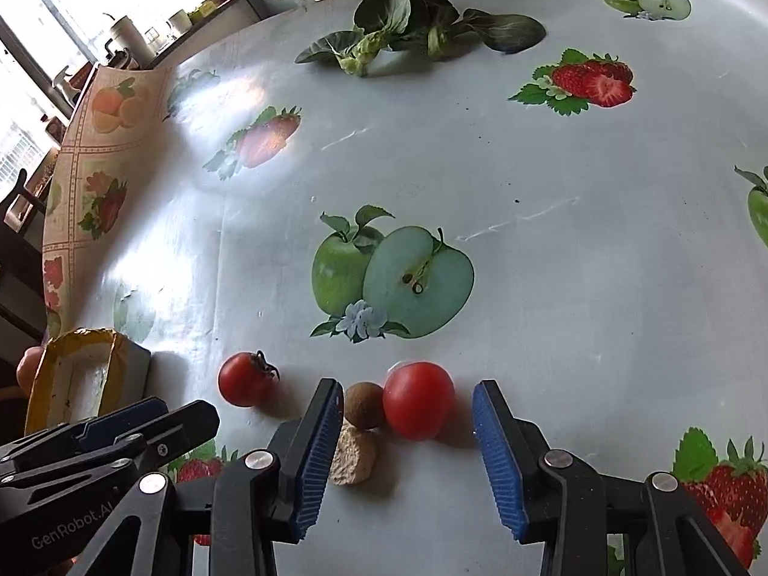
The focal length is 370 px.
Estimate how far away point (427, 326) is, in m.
0.180
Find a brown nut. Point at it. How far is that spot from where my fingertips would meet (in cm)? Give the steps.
Where the fingertips would meet: at (408, 395), depth ≈ 12.9 cm
Brown nut: at (364, 399), depth ≈ 15.6 cm
Ahead = object depth − fingertip depth = 15.6 − 12.9 = 2.7 cm
Right of the fingertips ≈ -1.9 cm
Down from the fingertips ≈ 0.9 cm
Straight-line distance = √(ahead² + right² + down²) = √(2.7² + (-1.9)² + 0.9²) = 3.4 cm
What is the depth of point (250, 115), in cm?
29.1
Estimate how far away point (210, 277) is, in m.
0.244
